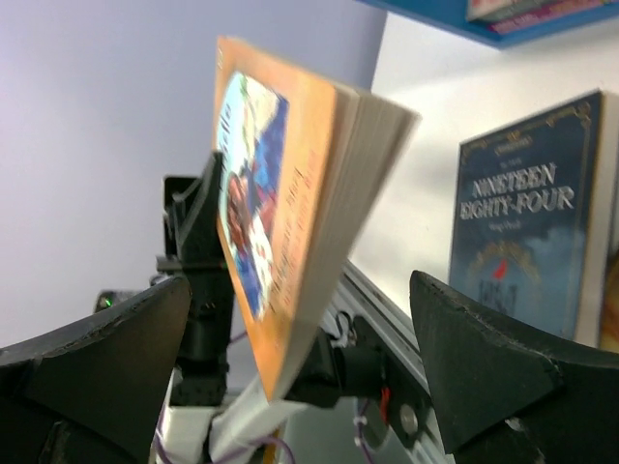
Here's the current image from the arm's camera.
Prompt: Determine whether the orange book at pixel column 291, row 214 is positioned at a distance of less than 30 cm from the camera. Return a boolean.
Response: true

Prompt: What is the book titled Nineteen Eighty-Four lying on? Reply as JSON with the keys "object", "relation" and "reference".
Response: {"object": "Nineteen Eighty-Four book", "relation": "on", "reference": "white surface"}

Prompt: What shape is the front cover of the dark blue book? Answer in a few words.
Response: A rectangle

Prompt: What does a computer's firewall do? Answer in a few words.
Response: Filters network traffic

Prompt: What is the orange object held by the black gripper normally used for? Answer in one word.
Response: Reading

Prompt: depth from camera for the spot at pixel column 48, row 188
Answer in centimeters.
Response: 57.9 cm

